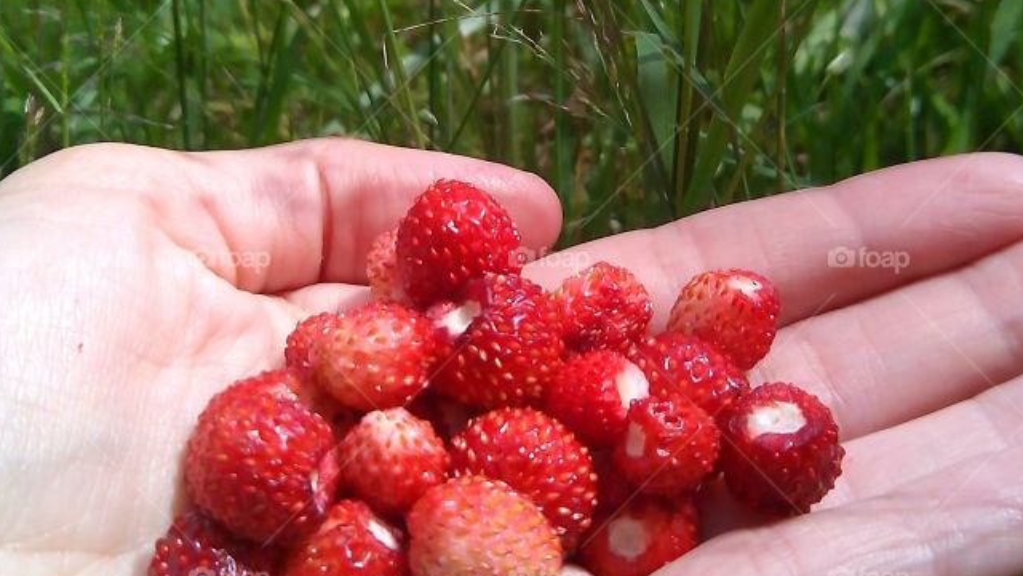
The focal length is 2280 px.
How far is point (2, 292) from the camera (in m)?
0.249
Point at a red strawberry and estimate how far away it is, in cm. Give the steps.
Position in the image: (261, 463)
Edges: (224, 391), (298, 538)
Size in pixels = sqrt((298 - 224)**2 + (538 - 391)**2) = 165 px
Real size ~ 1.8 cm
Depth = focal length * real size / size in pixels = 2280 * 1.8 / 165 = 24.9 cm
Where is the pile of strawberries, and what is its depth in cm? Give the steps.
Position in the image: (475, 437)
Edges: (157, 543), (764, 352)
Size in pixels = sqrt((764 - 157)**2 + (543 - 352)**2) = 636 px
Real size ~ 7.3 cm
Depth = focal length * real size / size in pixels = 2280 * 7.3 / 636 = 26.2 cm
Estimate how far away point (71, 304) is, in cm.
25.4
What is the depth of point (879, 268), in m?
0.286
